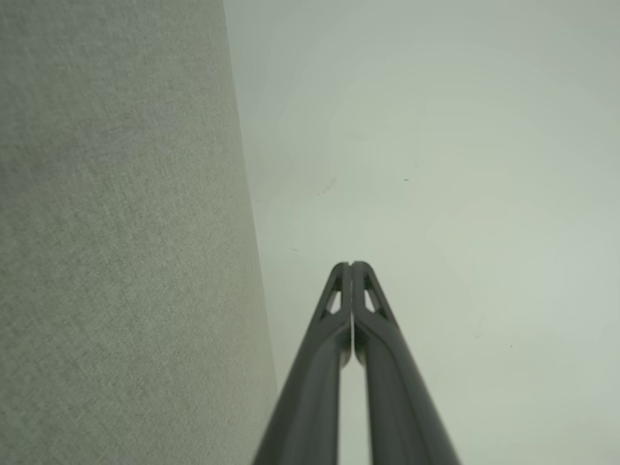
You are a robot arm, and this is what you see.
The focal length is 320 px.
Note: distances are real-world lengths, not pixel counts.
Q: distance between the point at (x=394, y=127) and the point at (x=594, y=270)? A rough figure will do. Reply in plain English. 54 centimeters or so.
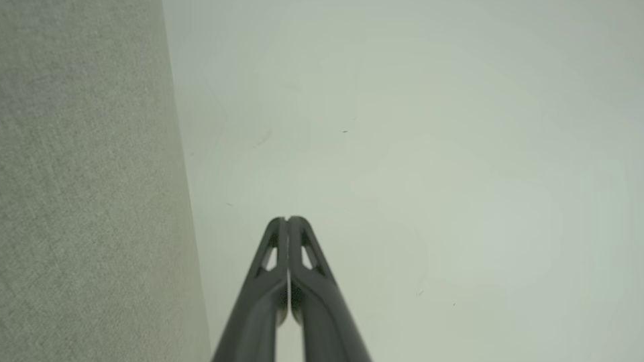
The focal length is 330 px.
Q: distance between the point at (x=478, y=72) and the point at (x=227, y=275)? A rough figure will do. Reply in plain English. 67 centimeters or so.
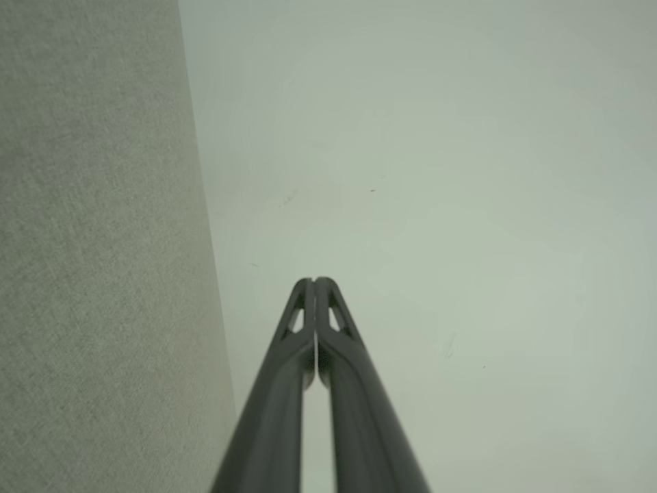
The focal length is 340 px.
Q: distance between the point at (x=612, y=452) and the point at (x=261, y=324)? A rough figure will do. Reply in plain English. 102 centimeters or so.
